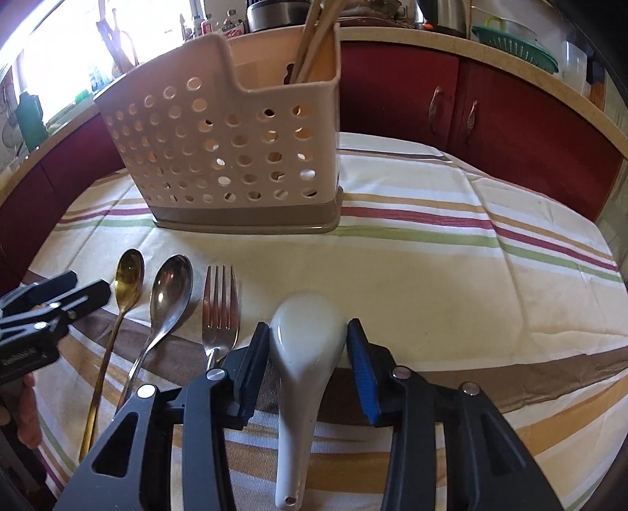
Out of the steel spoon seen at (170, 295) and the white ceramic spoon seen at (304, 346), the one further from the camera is the steel spoon.
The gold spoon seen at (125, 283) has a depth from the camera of 6 inches.
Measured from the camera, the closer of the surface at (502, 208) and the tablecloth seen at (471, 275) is the tablecloth seen at (471, 275).
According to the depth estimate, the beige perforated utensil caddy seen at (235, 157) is 5 inches from the camera.
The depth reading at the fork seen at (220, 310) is 5 inches.
